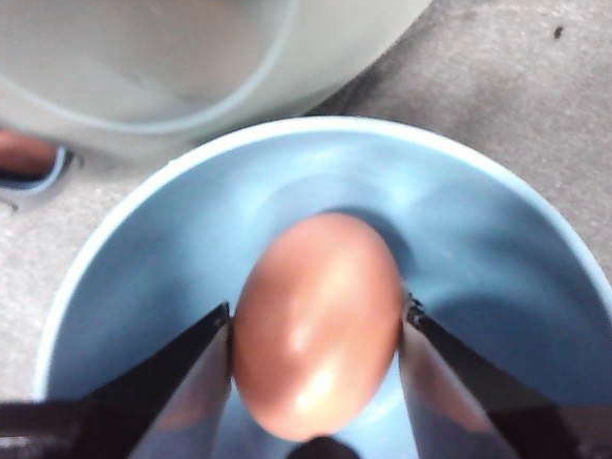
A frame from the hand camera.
Prompt: Which is farther from the spot the photo was taken from, point (518, 416) or point (157, 298)?
Response: Point (157, 298).

Prompt: At what distance from the camera does point (344, 176) appear, in inches?
Response: Approx. 5 inches.

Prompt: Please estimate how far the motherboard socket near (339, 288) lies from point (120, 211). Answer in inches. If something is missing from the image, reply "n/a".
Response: n/a

